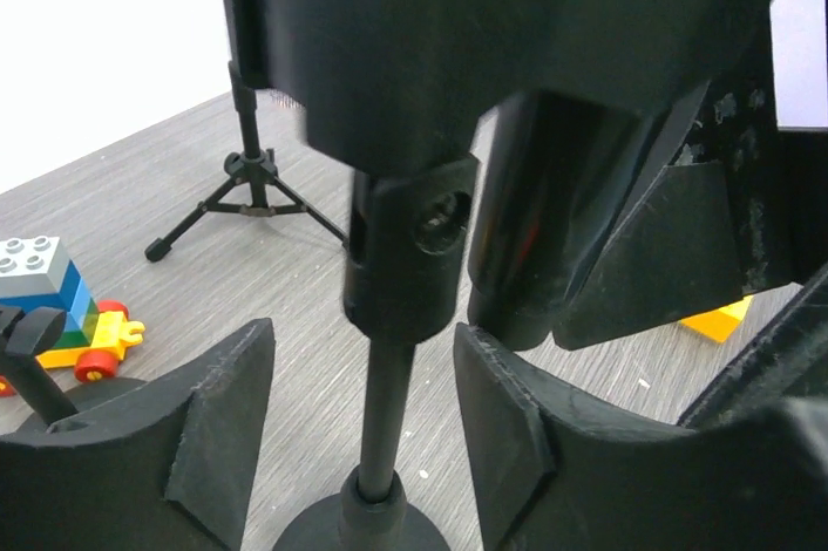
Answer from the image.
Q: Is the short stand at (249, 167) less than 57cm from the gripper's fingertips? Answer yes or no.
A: yes
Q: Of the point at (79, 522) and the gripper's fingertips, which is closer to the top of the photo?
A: the gripper's fingertips
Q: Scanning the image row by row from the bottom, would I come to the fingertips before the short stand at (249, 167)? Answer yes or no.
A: yes
